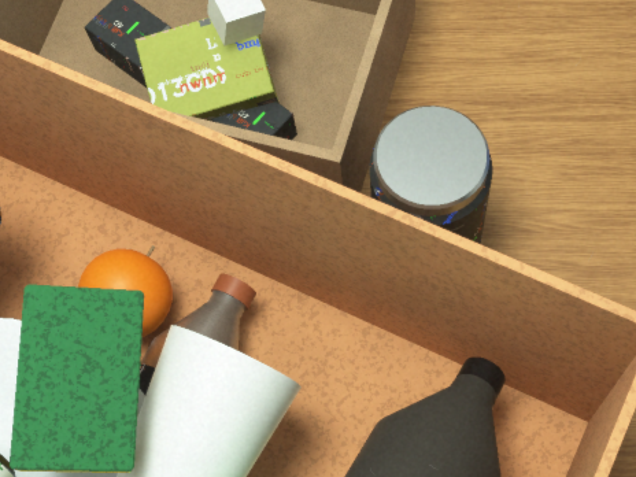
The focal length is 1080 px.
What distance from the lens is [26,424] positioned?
596 mm

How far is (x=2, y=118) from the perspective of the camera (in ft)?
2.564

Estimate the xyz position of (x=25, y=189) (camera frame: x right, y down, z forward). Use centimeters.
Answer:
(-23.0, -3.8, 86.4)

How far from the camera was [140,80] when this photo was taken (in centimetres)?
88.4

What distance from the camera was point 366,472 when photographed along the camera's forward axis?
0.623 m

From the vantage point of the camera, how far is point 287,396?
2.146 ft

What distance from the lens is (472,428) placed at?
645 mm

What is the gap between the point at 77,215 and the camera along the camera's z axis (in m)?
0.852

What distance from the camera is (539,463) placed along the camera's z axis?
2.467 feet

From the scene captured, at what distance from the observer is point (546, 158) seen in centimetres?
84.4
